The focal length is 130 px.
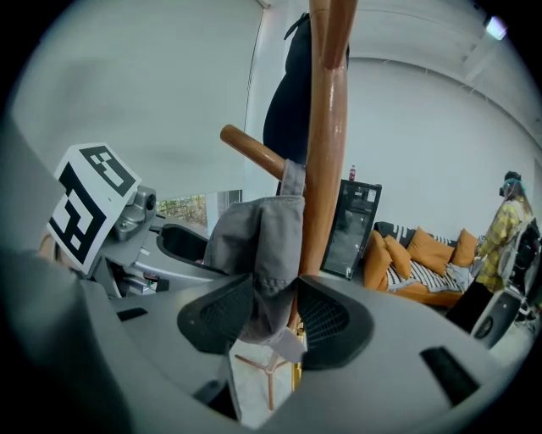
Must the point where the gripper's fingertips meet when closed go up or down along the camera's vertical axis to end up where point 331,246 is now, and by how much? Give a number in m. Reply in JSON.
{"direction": "down", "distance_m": 0.307}

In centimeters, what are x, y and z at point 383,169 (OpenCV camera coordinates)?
(123.4, -49.5, 113.3)

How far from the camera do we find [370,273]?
98.9 centimetres

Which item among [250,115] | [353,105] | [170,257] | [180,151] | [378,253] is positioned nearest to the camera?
[170,257]

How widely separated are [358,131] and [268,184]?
1.32 metres

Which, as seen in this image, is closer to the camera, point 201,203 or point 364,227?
point 201,203

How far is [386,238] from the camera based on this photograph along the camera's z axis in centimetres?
111.2

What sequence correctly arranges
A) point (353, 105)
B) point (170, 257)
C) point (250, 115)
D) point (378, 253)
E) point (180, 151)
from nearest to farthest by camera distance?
1. point (170, 257)
2. point (180, 151)
3. point (250, 115)
4. point (378, 253)
5. point (353, 105)

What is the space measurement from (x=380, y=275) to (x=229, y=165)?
1402mm

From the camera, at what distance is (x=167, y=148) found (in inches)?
15.17

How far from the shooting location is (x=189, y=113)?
402mm

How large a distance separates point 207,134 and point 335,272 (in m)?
1.75

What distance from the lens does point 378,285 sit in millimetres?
843

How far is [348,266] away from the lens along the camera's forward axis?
1.29 meters

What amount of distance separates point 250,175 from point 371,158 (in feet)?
4.47

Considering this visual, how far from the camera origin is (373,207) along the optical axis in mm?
1018

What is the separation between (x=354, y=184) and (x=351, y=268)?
3.068 feet

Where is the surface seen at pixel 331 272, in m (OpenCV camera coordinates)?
(0.713, 0.715, 1.407)

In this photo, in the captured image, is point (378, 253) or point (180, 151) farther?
point (378, 253)

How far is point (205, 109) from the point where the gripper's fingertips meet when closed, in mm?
708

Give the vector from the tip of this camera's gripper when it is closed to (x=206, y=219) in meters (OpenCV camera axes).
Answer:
(-0.564, -0.003, 0.911)

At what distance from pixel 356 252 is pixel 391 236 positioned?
49.2cm

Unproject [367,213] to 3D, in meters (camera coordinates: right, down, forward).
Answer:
(0.896, -0.009, 1.062)

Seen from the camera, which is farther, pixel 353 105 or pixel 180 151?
pixel 353 105

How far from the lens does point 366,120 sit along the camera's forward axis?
3.492 feet

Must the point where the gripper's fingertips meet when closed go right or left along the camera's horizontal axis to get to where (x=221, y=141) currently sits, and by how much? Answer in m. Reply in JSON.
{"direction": "left", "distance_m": 0.262}

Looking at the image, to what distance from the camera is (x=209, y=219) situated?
3.504 ft
